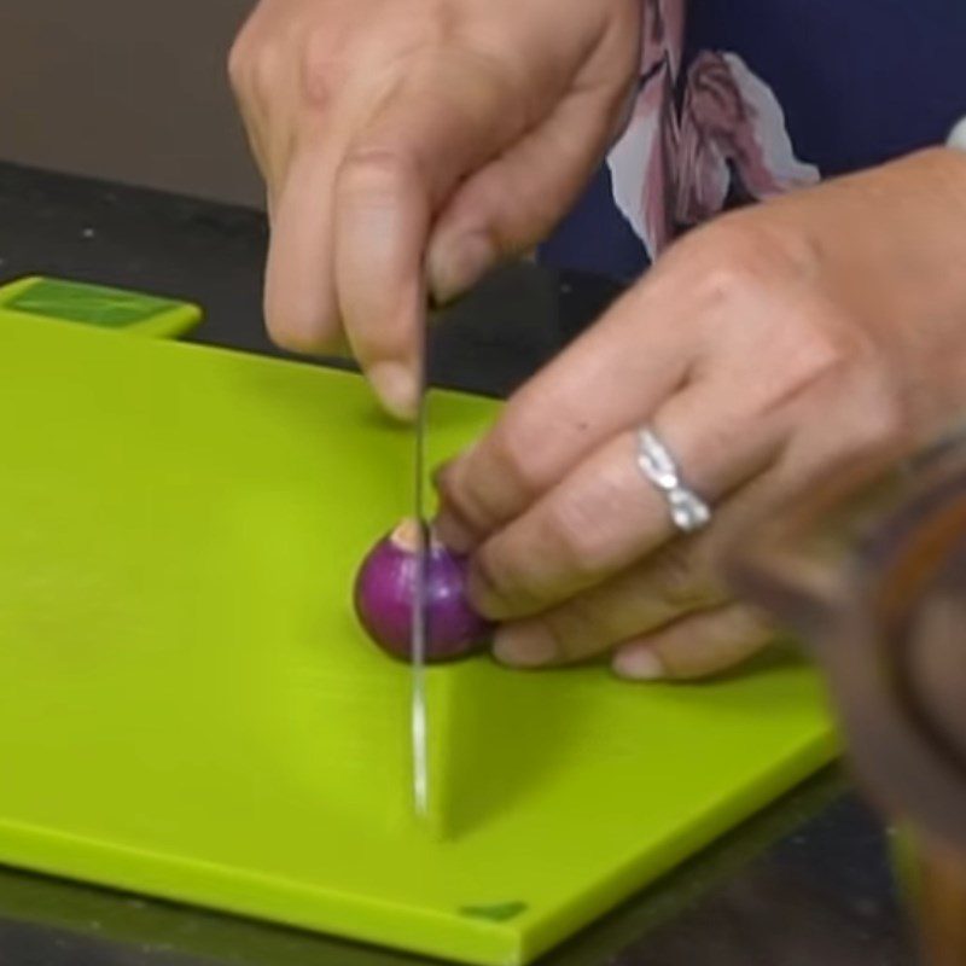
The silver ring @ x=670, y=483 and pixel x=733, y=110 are 243 mm apart.
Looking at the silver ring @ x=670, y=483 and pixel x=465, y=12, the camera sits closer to the silver ring @ x=670, y=483.
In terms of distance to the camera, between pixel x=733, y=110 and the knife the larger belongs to pixel x=733, y=110.
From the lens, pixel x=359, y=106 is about 776 mm away.
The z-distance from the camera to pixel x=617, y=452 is 651 mm.
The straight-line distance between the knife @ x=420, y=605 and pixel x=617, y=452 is 48 mm.
